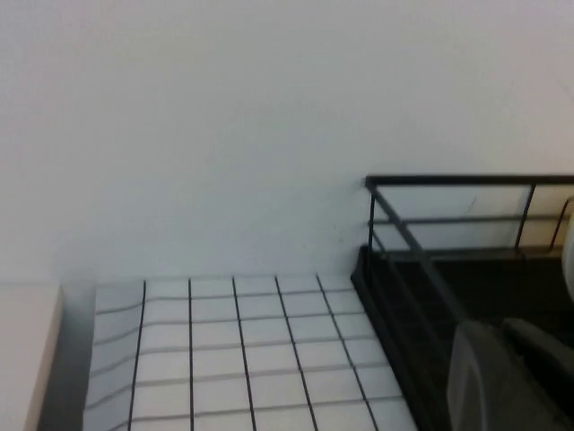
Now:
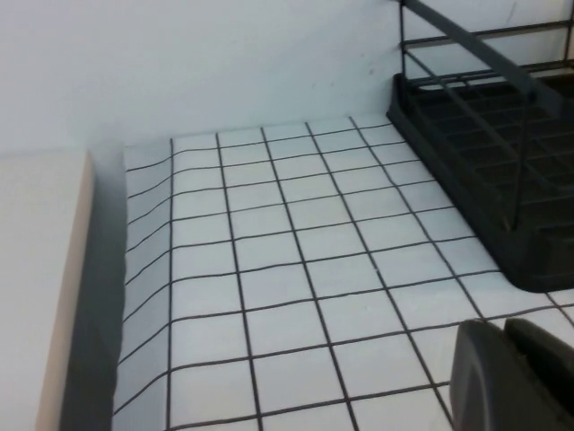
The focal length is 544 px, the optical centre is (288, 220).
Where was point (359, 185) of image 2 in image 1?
[318, 360]
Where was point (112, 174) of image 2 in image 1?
[81, 306]
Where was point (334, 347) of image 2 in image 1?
out of view
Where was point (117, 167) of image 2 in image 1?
[87, 302]
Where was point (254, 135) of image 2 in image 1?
[225, 285]
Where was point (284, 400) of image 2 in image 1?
out of view
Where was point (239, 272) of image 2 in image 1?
out of view
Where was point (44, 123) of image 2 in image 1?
[23, 255]
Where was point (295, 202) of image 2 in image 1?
[256, 375]
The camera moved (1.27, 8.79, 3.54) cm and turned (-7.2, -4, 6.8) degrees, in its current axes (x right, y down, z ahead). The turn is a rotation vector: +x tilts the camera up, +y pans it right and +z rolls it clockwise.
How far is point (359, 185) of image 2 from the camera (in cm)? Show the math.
Match in image 1: (318, 360)
Lens distortion: small
With the camera's turn undone = (318, 360) rotated by (7.2, 4, -6.8) degrees = (367, 283)
Parallax in y = 283 − 185 = 98 px
Pixels from centre = 283 − 220 = 63 px
Depth = (focal length × move down − pixels from centre × move ahead) ÷ parallax = (544 × 8.79 − 63 × 3.54) ÷ 98 = (4781.76 − 223.02) ÷ 98 = 4558.74 ÷ 98 = 46.5 cm
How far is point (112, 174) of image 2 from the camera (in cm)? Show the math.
Match in image 1: (81, 306)
Lens distortion: small
With the camera's turn undone = (81, 306) rotated by (7.2, 4, -6.8) degrees = (133, 257)
Parallax in y = 257 − 174 = 83 px
Pixels from centre = 257 − 220 = 37 px
Depth = (focal length × move down − pixels from centre × move ahead) ÷ parallax = (544 × 8.79 − 37 × 3.54) ÷ 83 = (4781.76 − 130.98) ÷ 83 = 4650.78 ÷ 83 = 56.0 cm
